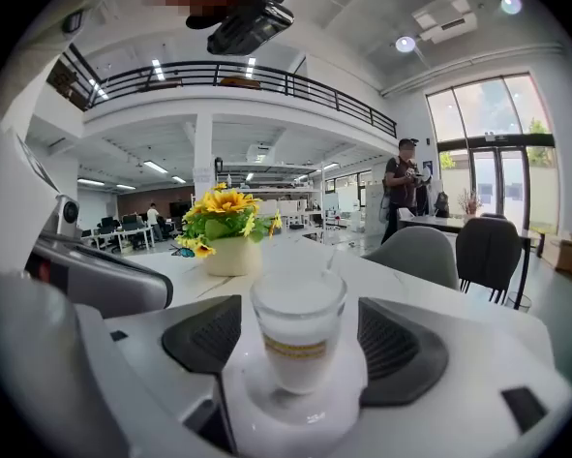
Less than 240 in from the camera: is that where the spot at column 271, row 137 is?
Yes.
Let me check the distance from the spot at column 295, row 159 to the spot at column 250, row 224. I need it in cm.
550.2 cm.
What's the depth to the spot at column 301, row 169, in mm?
2755 mm.
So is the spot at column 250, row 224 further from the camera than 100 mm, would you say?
Yes.
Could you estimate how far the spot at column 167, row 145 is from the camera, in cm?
296.6 cm.
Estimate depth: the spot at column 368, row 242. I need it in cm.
349.7 cm.
